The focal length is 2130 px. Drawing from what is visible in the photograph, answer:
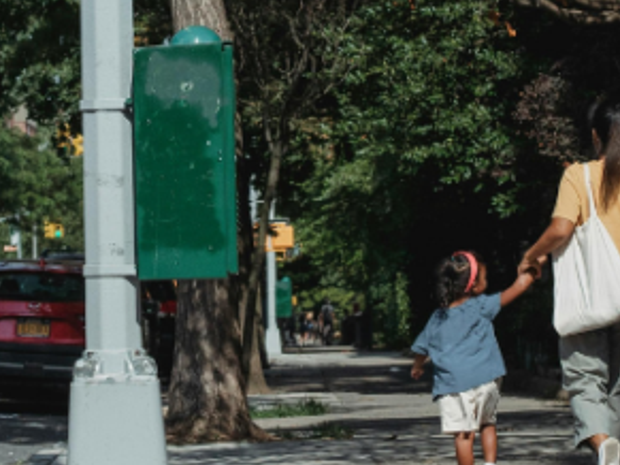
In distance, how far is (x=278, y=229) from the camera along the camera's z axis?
45.7 m

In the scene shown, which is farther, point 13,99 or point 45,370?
point 13,99

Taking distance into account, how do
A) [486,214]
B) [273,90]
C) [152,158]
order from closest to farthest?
[152,158] → [273,90] → [486,214]

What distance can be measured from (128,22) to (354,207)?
2158cm

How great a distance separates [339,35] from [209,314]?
6786 millimetres

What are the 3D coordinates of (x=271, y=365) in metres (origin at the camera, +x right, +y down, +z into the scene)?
(-0.71, 2.48, 39.85)

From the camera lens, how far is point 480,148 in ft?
73.4

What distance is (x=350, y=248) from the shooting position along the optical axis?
149 ft

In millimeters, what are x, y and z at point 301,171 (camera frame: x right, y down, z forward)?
(-114, -827, 29028)

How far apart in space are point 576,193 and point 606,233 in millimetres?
245

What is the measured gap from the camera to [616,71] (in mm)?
22057

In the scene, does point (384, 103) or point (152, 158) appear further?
point (384, 103)

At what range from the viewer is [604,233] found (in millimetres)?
9036

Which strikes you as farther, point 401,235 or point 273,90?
point 401,235

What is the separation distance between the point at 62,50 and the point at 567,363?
17.6m

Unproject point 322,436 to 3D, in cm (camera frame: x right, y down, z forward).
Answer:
(9, 143, 1502)

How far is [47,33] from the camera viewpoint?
84.6 ft

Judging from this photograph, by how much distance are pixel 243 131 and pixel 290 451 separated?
12325 millimetres

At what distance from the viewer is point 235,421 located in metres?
14.7

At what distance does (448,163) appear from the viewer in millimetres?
22652

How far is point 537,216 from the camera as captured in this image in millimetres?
23509

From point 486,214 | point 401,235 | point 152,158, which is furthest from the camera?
point 401,235

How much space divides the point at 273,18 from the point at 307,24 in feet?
1.60
